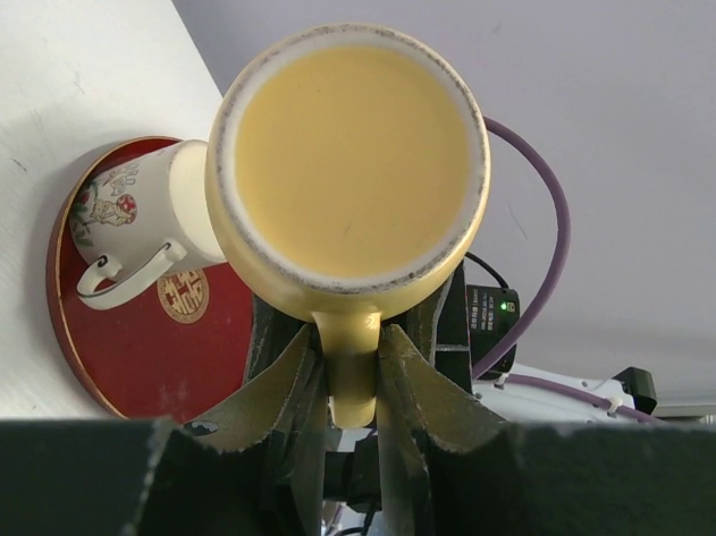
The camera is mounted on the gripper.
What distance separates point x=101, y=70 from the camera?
18.2 in
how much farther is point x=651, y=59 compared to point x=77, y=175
4.2 in
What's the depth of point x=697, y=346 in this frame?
29.3 in
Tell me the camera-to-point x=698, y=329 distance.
28.5 in
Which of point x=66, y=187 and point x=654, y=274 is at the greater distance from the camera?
point x=654, y=274
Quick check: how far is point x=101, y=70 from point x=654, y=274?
28.4 in
